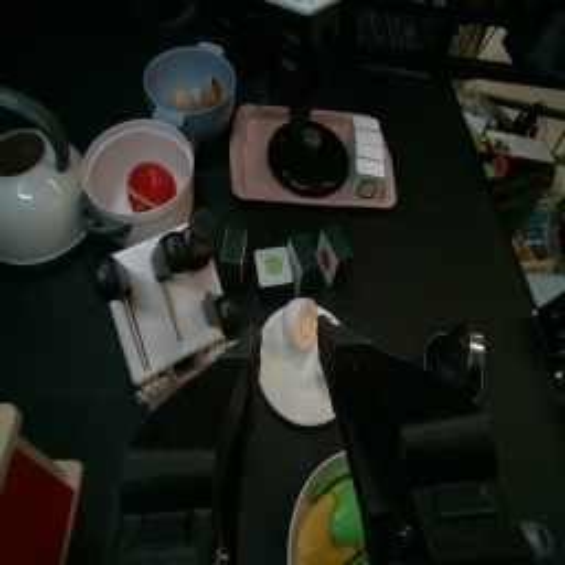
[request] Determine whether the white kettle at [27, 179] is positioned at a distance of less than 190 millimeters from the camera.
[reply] No.
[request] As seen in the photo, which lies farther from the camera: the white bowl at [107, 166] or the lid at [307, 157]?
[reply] It would be the lid.
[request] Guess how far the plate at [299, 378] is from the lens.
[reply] Around 340 millimeters.
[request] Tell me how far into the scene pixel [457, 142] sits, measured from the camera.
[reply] Approximately 552 millimeters.
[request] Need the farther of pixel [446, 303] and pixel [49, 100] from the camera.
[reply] Pixel [49, 100] is farther.
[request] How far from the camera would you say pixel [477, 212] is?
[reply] I'd estimate 483 millimeters.
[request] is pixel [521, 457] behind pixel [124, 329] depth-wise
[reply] Yes.
